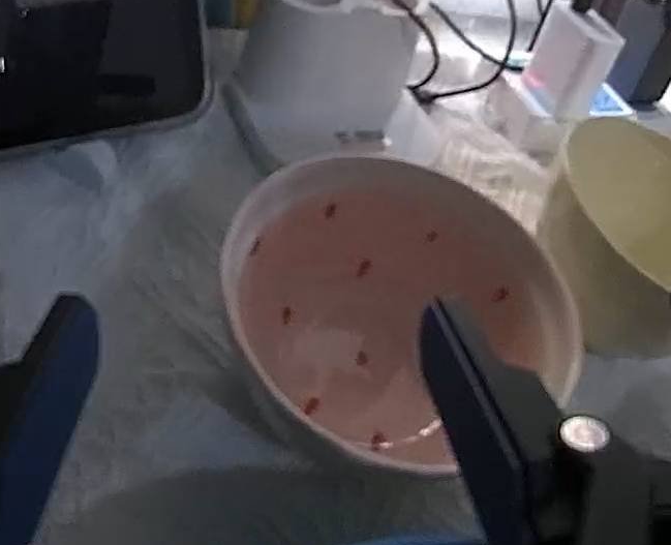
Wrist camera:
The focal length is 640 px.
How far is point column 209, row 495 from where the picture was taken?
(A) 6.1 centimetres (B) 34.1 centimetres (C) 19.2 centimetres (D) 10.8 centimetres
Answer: C
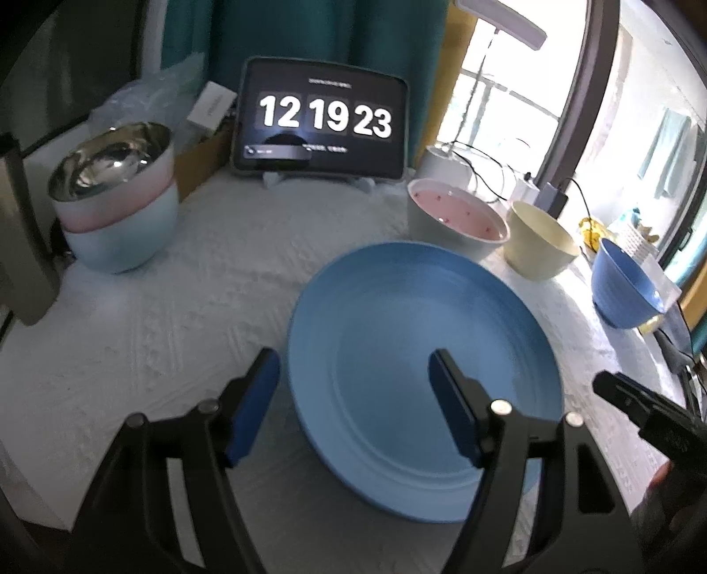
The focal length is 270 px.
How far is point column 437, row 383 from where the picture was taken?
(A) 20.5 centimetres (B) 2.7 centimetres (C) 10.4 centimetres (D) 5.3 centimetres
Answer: C
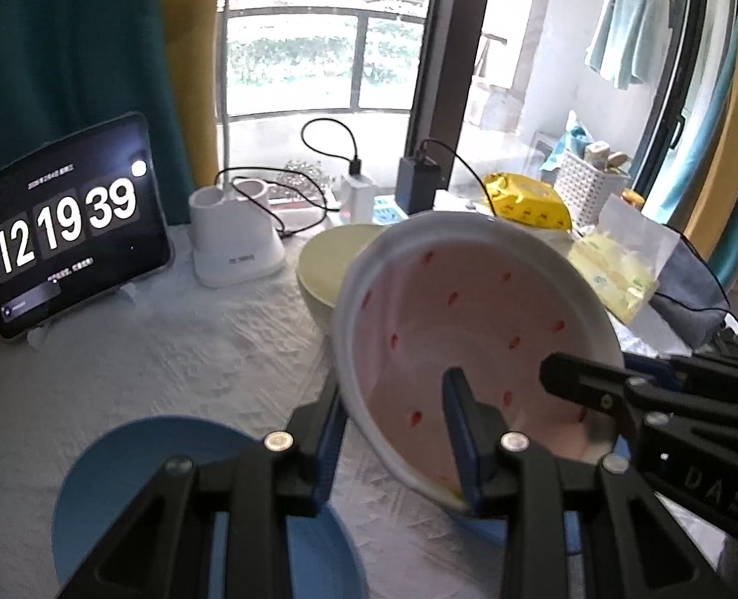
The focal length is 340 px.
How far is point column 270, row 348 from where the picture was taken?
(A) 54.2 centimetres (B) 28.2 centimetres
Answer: B
